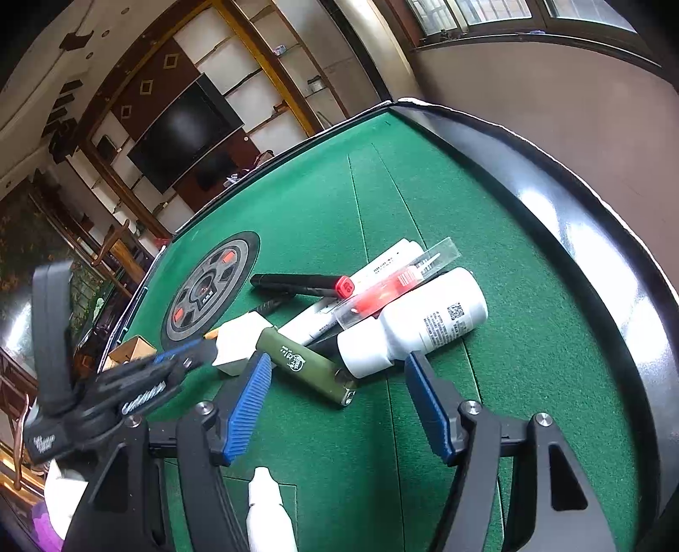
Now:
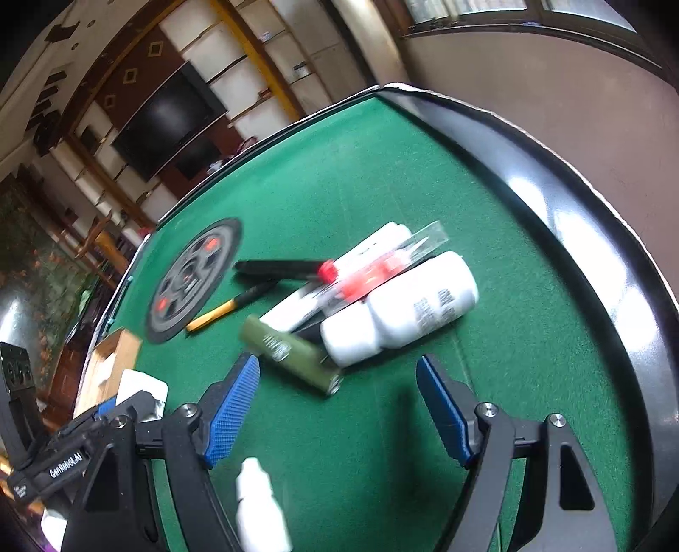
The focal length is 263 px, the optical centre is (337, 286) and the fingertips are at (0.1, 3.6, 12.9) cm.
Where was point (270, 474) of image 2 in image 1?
[280, 483]
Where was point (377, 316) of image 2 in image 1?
[390, 329]
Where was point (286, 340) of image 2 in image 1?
[301, 353]
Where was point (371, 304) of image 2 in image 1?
[385, 318]
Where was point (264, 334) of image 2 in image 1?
[280, 345]
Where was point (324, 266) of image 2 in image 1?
[340, 281]
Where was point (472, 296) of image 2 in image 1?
[483, 310]
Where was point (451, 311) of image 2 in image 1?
[462, 324]
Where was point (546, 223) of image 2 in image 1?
[557, 237]
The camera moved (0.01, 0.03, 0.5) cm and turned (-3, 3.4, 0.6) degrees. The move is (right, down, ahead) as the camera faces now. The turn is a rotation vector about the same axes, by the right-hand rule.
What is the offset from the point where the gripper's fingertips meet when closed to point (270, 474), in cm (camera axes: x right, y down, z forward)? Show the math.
Same point in image 1: (280, 483)
Lens distortion: too large to triangulate
Depth ≈ 12.4 cm
Right of the camera ≈ -4.0 cm
Down from the camera ≈ 11.3 cm
Offset = (right, down, depth) - fingertips = (-4.0, 11.3, 12.4) - (0.1, 3.6, 12.9) = (-4.1, 7.7, -0.5) cm
Is that point where the fingertips would close? no
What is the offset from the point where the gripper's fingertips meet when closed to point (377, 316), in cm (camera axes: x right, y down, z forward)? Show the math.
Same point in image 1: (390, 329)
Lens distortion: small
With the camera's turn undone = (390, 329) rotated by (3, -3.4, -0.6) degrees = (374, 314)
Disparity in x = 374 - 377 = -3 px, too small to triangulate
Depth ≈ 12.0 cm
Right of the camera = (x - centre x) · depth / focal length = (377 - 337) · 12.0 / 263 = 1.8 cm
Down from the camera = (y - centre y) · depth / focal length = (316 - 286) · 12.0 / 263 = 1.4 cm
Offset = (right, down, depth) - fingertips = (1.8, 1.4, 12.0) - (0.1, 3.6, 12.9) = (1.7, -2.2, -0.9) cm
Is that point where the fingertips would close? no
